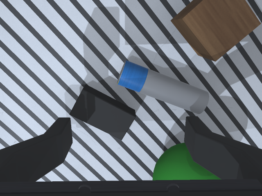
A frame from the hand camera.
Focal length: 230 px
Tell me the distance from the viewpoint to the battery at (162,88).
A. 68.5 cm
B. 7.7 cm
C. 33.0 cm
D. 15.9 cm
D.
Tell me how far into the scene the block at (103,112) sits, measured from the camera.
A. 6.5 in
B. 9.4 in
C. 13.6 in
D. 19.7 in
A.
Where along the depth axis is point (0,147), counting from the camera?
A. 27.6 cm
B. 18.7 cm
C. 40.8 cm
B.
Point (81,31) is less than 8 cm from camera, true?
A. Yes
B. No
B.
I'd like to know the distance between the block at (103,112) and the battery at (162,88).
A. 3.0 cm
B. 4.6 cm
B.
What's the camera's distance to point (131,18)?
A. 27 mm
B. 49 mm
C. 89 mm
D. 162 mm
D.
